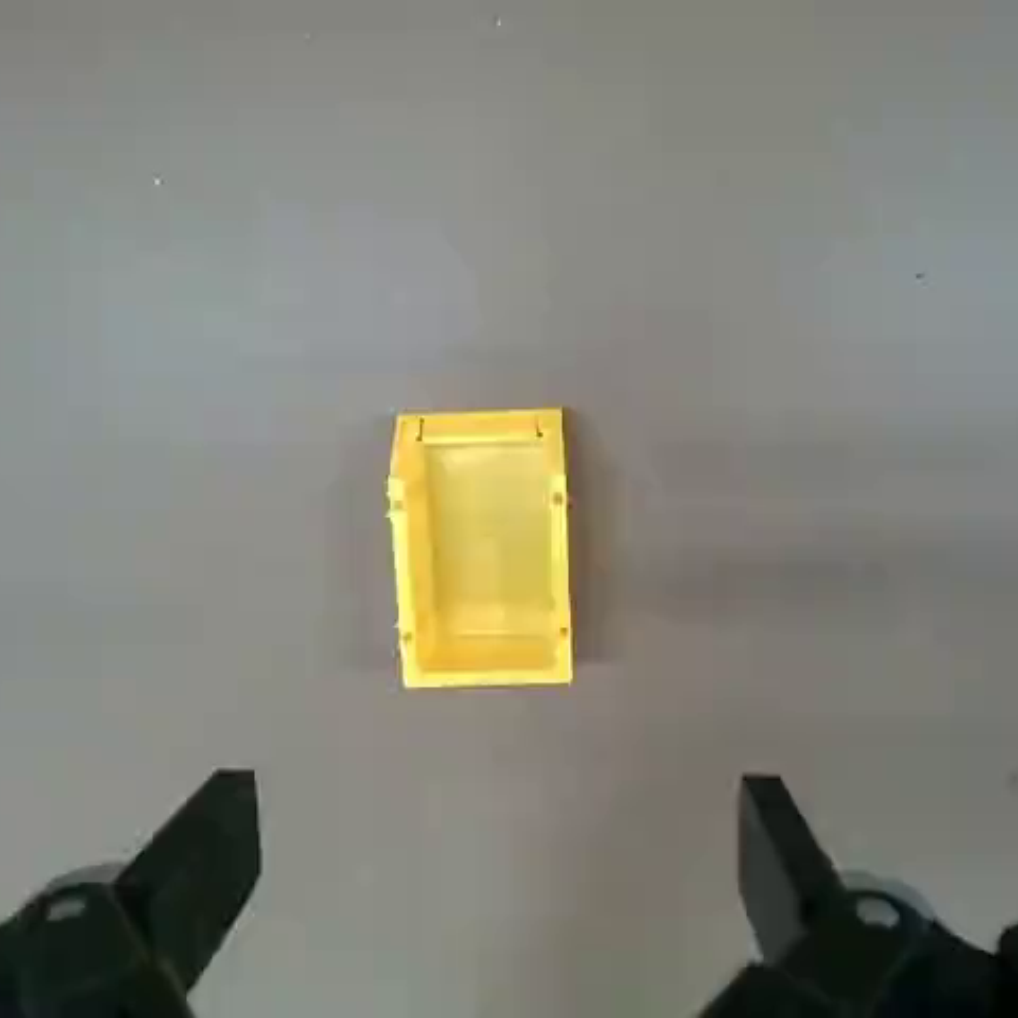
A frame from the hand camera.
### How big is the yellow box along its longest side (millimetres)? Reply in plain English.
The actual length of the yellow box is close to 186 mm.

